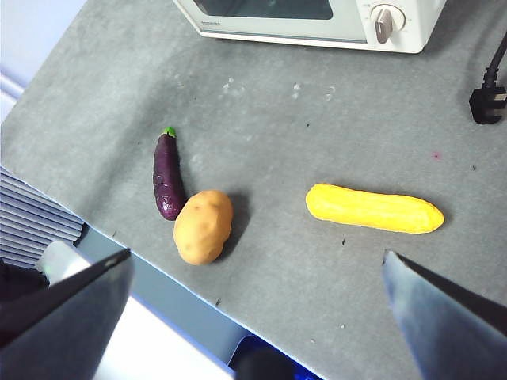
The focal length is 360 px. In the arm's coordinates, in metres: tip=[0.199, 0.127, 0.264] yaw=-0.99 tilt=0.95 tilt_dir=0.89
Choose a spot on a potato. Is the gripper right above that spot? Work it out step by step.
Potato: at (201, 233)
Spot straight below the gripper: (363, 340)
Error right in the image ≈ -0.159 m
Error up in the image ≈ 0.113 m
Image right, in the arm's axes = (cos(yaw), sin(yaw)) = (cos(-0.99), sin(-0.99)) = (0.549, -0.836)
Image up, in the arm's axes = (-sin(yaw), cos(yaw)) = (0.836, 0.549)
Move = error right × image right + error up × image up = -0.159 × (0.549, -0.836) + 0.113 × (0.836, 0.549) = (0.007, 0.195) m
Goal = tip + move = (0.199, 0.127) + (0.007, 0.195) = (0.206, 0.322) m
Distance to move = √(0.007² + 0.195²) = 0.195 m
Lined up (within 0.02 m)? 0.195 ≥ 0.02, so no
